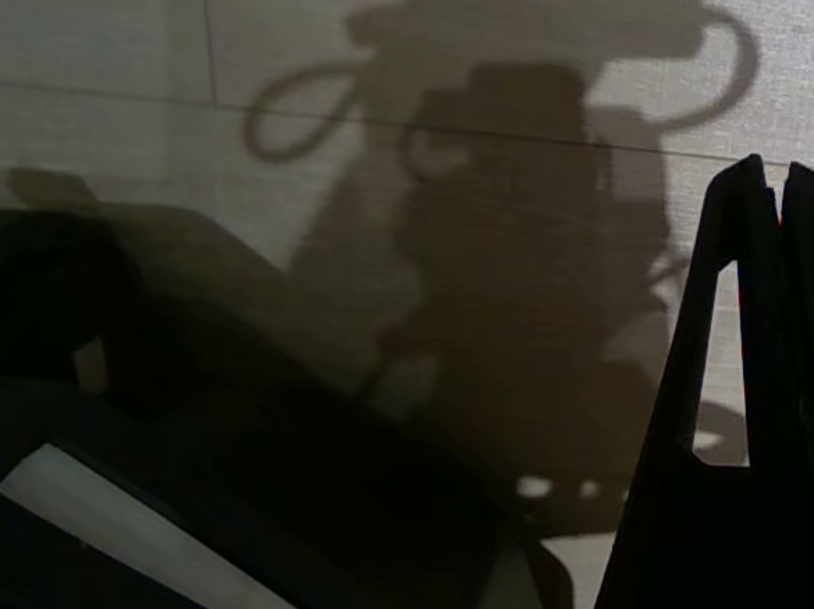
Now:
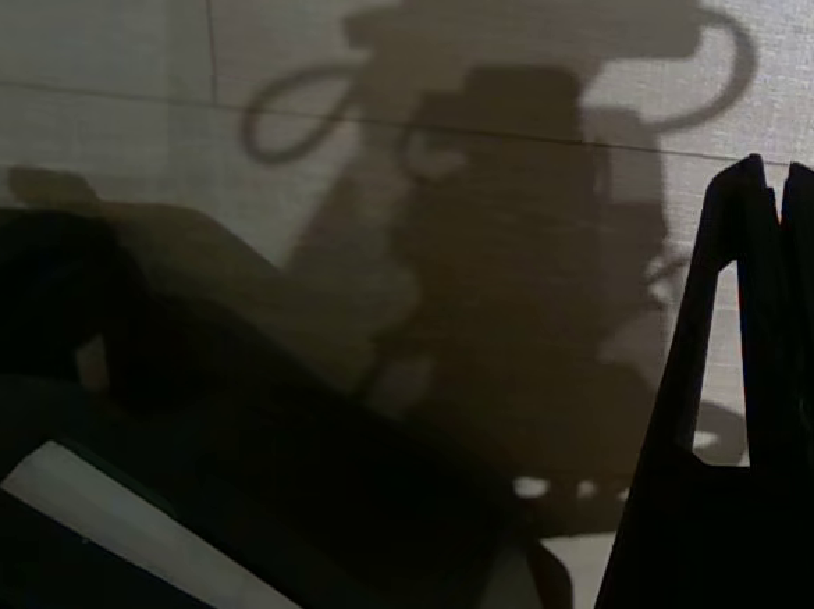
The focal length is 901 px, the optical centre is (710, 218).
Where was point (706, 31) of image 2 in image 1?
[707, 30]
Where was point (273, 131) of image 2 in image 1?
[274, 131]
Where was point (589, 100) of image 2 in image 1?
[591, 100]
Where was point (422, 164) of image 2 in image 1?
[424, 164]
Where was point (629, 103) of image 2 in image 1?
[631, 103]
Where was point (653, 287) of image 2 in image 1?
[655, 287]
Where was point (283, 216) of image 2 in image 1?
[284, 216]
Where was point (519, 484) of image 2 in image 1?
[522, 484]
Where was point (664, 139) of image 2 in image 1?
[665, 139]
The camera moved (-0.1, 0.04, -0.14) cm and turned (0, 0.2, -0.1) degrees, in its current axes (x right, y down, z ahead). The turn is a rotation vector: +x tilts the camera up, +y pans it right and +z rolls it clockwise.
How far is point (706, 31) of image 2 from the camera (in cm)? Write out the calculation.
Same point in image 1: (707, 30)
Lens distortion: small
Without the rotation = (707, 30) rotated by (0, -0.2, 0.1) degrees = (704, 30)
Shift in x = 704 - 706 = -2 px, too small to triangulate
Depth: about 42.7 cm
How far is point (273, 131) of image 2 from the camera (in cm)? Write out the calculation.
Same point in image 1: (274, 131)
Lens distortion: small
Without the rotation = (274, 131) rotated by (0, -0.2, 0.1) degrees = (270, 130)
Shift in x = 270 - 273 = -3 px, too small to triangulate
Depth: about 44.6 cm
